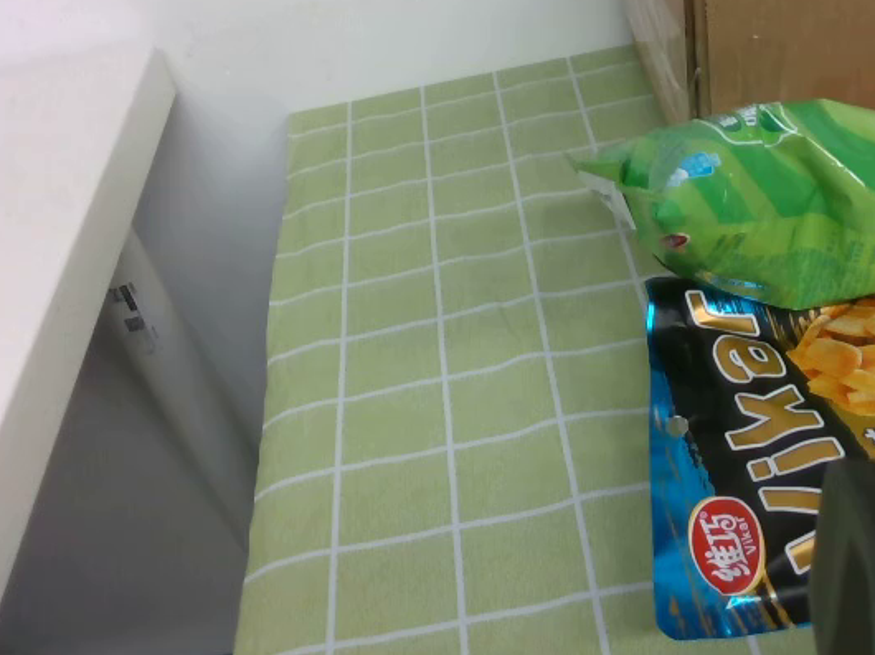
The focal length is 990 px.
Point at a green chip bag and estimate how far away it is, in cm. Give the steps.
Position in the image: (813, 203)
Edges: (800, 306), (812, 101)
Span in pixels = sqrt((812 - 800)**2 + (306 - 101)**2) = 205 px
Real span ~ 7.2 cm
Distance from the camera = focal length * real span / span in pixels = 990 * 7.2 / 205 = 34.8 cm
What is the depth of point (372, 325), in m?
0.48
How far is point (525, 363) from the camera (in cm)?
43.7
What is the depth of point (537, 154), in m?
0.57
